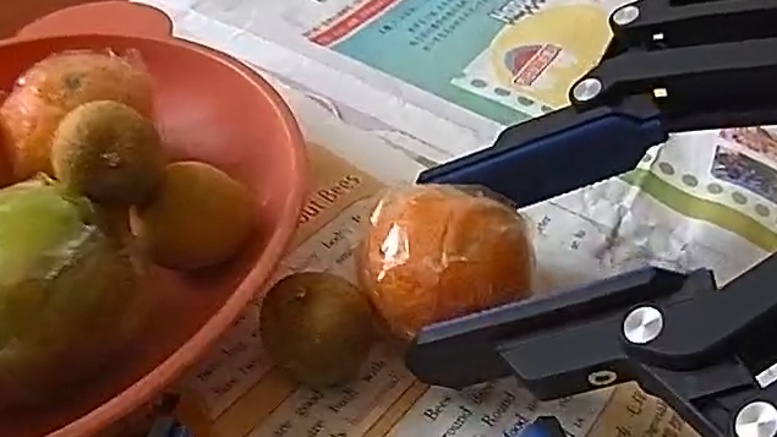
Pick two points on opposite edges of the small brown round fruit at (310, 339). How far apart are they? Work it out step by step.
Physical size ≈ 2.3 cm
Edge pixels: (293, 378), (338, 278)
Apparent size = √((338 - 293)² + (378 - 278)²) = 110 px
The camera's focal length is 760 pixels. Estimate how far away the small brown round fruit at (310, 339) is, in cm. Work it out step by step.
Depth = focal length × physical size / apparent size = 760 × 2.3 / 110 = 15.9 cm
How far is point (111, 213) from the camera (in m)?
0.152
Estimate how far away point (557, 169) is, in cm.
16.8
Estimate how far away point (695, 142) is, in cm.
23.5
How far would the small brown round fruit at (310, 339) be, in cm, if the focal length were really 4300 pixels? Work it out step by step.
Depth = focal length × physical size / apparent size = 4300 × 2.3 / 110 = 89.9 cm
